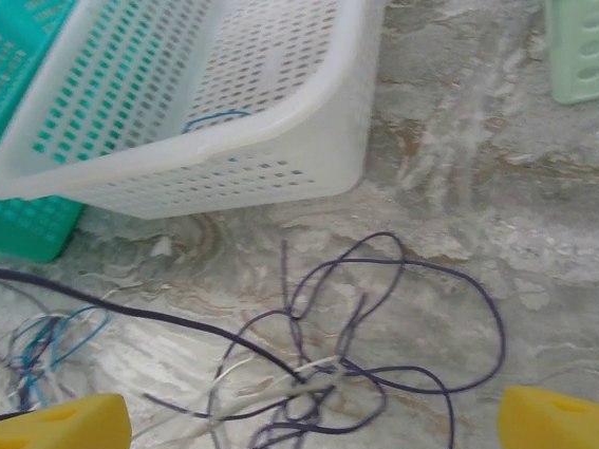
Based on the wrist camera, what up or down move of the end effector aligns it with the white basket at (234,138)? Reply in plain English.
Answer: In the wrist camera image, the vertical offset of the white basket at (234,138) from the gripper's pointing line is 4 centimetres up.
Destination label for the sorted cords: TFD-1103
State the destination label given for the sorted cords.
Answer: The destination label for the sorted cords is TFD-1103.
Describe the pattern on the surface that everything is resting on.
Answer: It has a marbled look, with wavy grey, white and brownish streaks.
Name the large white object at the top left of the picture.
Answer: A perforated plastic basket
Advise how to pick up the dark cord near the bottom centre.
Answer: Grip a loose loop and lift it slowly so the tangle doesn't tighten or snag.
